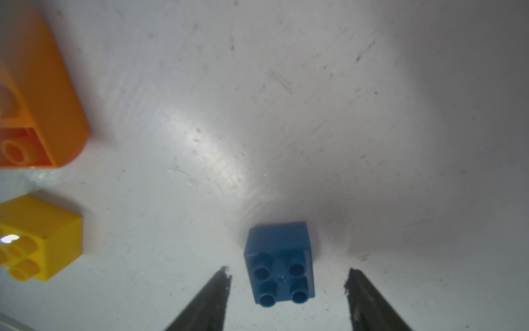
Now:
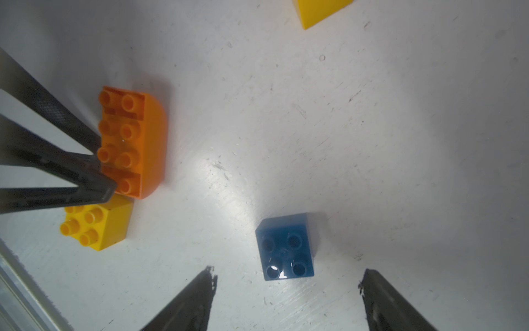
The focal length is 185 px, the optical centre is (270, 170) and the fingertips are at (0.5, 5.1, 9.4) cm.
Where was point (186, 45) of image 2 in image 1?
out of view
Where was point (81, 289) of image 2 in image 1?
[54, 312]
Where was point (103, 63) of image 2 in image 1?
out of view
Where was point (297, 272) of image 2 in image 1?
[298, 299]
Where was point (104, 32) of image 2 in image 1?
out of view
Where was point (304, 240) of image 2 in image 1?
[307, 263]
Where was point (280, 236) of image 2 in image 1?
[277, 262]
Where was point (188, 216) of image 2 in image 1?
[153, 233]
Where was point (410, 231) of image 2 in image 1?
[427, 226]
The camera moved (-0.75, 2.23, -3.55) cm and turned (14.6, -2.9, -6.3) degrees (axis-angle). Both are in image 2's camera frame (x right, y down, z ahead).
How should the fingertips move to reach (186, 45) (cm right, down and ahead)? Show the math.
In image 1: out of view, so can't triangulate
Depth by eye ~ 12.3 cm
Right of the camera ~ -5.6 cm
Down from the camera ~ -7.8 cm
From the fingertips = (right, down, depth) - fingertips = (-5.6, -7.8, 12.3) - (0.5, 5.1, 9.4) = (-6.1, -12.9, 2.9) cm
Between the fingers? no
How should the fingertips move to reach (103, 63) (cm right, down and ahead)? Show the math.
In image 1: out of view, so can't triangulate
Depth by eye ~ 13.3 cm
Right of the camera ~ -12.0 cm
Down from the camera ~ -7.2 cm
From the fingertips = (right, down, depth) - fingertips = (-12.0, -7.2, 13.3) - (0.5, 5.1, 9.4) = (-12.5, -12.3, 3.9) cm
Between the fingers? no
